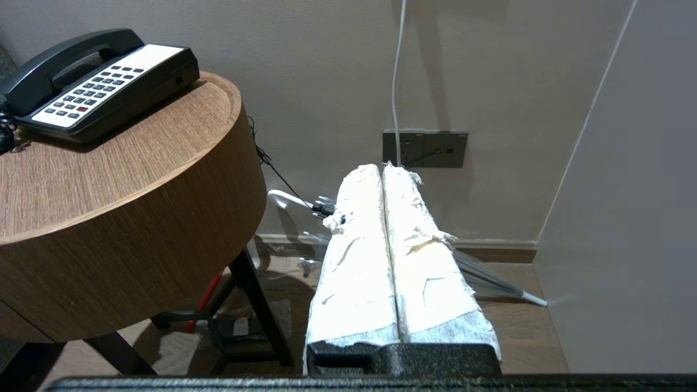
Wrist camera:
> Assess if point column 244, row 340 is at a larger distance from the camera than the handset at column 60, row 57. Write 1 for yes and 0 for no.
1
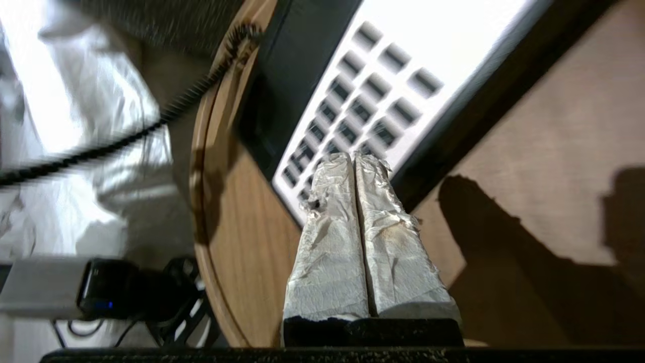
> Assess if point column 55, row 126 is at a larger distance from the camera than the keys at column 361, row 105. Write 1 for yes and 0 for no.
1
